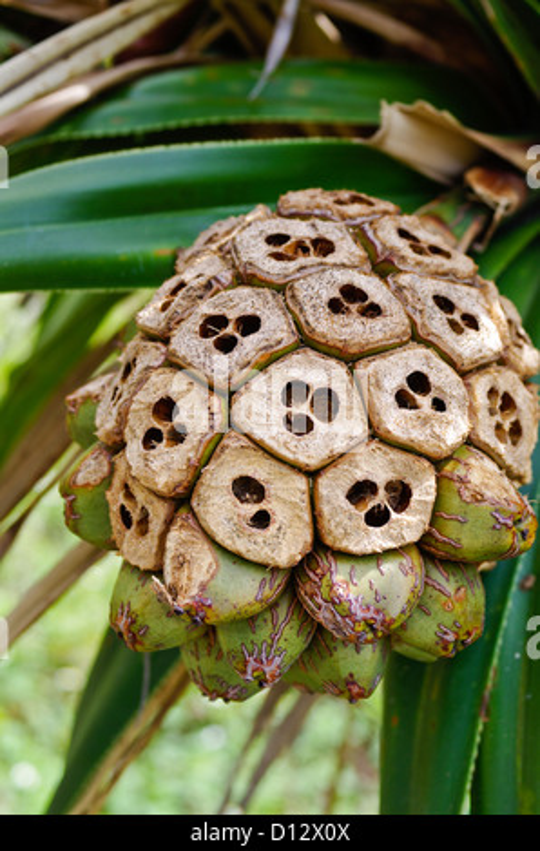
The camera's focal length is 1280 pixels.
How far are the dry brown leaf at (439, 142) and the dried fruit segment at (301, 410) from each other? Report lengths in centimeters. 20.0 cm.
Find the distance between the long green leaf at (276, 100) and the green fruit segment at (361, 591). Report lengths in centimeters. 28.0 cm.
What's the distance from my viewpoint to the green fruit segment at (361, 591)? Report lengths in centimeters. 44.1 cm.
